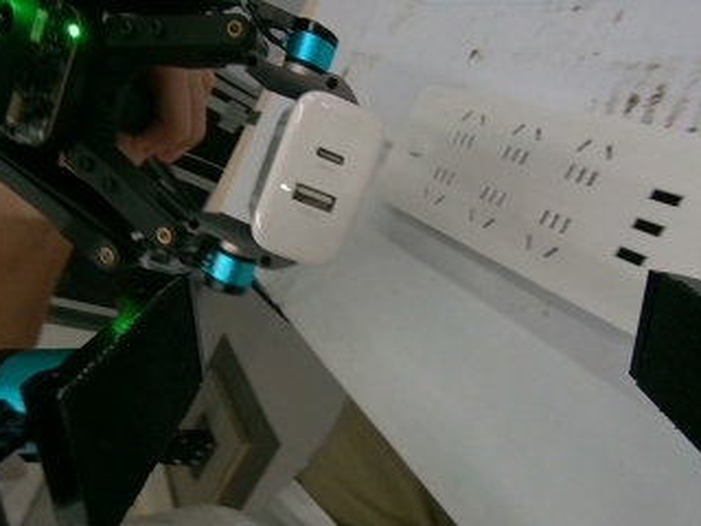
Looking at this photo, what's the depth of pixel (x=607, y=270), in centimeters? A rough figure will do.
20 centimeters

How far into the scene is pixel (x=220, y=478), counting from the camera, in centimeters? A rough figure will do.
181 centimeters

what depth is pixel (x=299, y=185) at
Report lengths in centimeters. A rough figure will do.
13 centimeters

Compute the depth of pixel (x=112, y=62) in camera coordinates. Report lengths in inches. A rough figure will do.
7 inches

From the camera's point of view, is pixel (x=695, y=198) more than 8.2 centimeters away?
yes

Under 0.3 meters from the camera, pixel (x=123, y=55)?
yes

